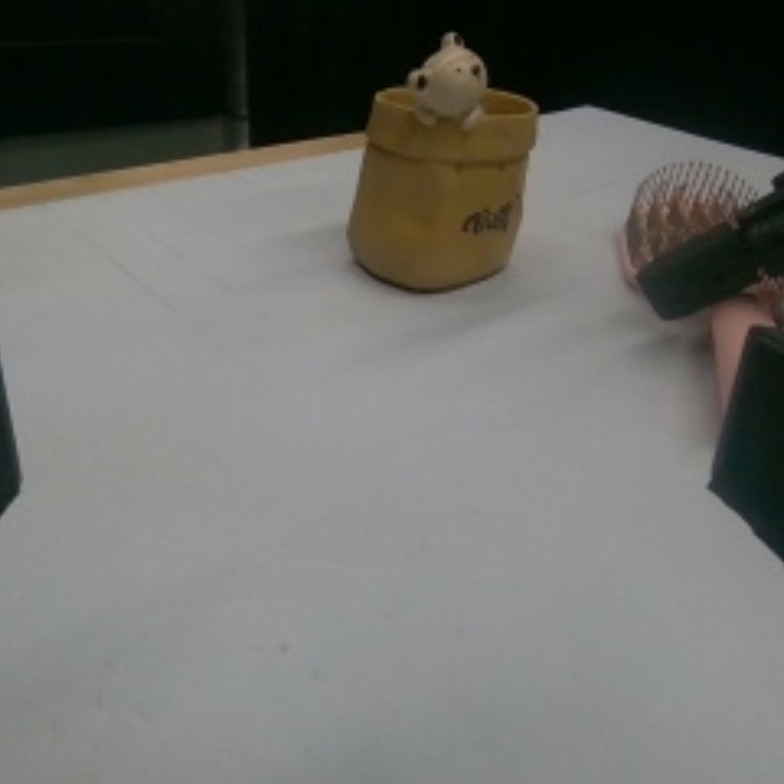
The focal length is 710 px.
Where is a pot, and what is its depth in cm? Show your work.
Pixel: (439, 187)
Endpoints: (422, 292), (452, 122)
Size in the image = √((452 - 422)² + (292 - 122)²) = 173 px
Actual size ≈ 7.4 cm
Distance = focal length · actual size / size in the image = 710 · 7.4 / 173 = 30.4 cm
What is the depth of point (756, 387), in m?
0.080
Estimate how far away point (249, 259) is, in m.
0.355
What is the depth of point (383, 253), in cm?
32.7
